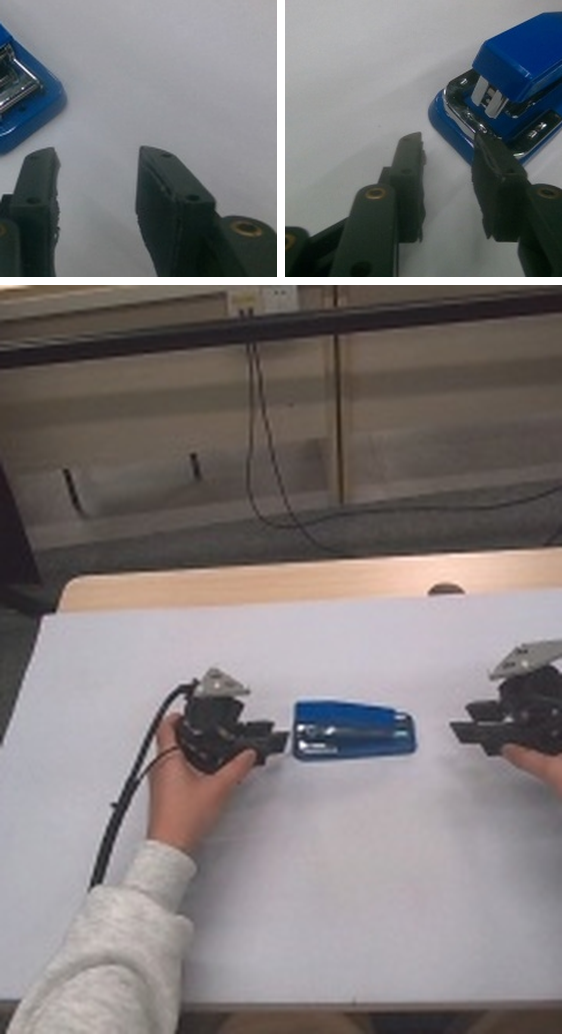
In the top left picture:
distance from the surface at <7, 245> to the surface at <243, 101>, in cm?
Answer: 14.5 cm
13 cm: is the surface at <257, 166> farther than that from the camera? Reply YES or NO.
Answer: YES
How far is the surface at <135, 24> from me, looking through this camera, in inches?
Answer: 7.9 in
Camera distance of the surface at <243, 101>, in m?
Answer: 0.180 m
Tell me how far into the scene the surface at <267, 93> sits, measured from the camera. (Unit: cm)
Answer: 18.5 cm
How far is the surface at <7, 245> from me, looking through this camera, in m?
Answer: 0.063 m
